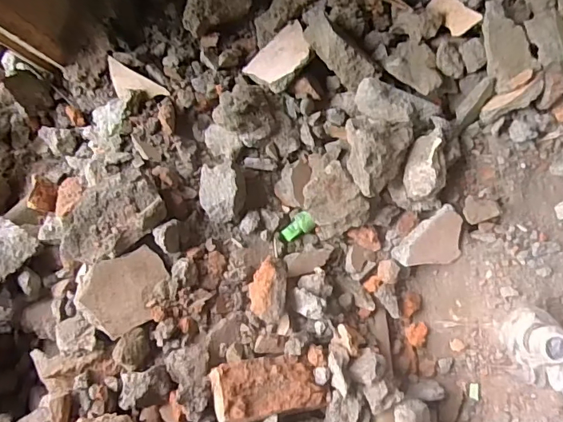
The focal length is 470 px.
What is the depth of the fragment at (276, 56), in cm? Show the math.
Edges: (301, 24), (251, 79)
Actual size ~ 7.2 cm
Size in pixels = sqrt((301 - 251)**2 + (79 - 24)**2) = 74 px
Distance = focal length * actual size / size in pixels = 470 * 7.2 / 74 = 45.7 cm
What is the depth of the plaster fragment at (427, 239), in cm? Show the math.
Edges: (402, 265), (460, 215)
Actual size ~ 7.4 cm
Size in pixels = sqrt((460 - 402)**2 + (265 - 215)**2) = 77 px
Distance = focal length * actual size / size in pixels = 470 * 7.4 / 77 = 45.2 cm
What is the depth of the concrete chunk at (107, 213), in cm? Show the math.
Edges: (60, 256), (165, 203)
Actual size ~ 10.5 cm
Size in pixels = sqrt((165 - 60)**2 + (256 - 203)**2) = 118 px
Distance = focal length * actual size / size in pixels = 470 * 10.5 / 118 = 41.8 cm
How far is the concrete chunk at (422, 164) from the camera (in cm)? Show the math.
Edges: (425, 135), (424, 199)
Actual size ~ 6.0 cm
Size in pixels = sqrt((425 - 424)**2 + (199 - 135)**2) = 64 px
Distance = focal length * actual size / size in pixels = 470 * 6.0 / 64 = 44.1 cm
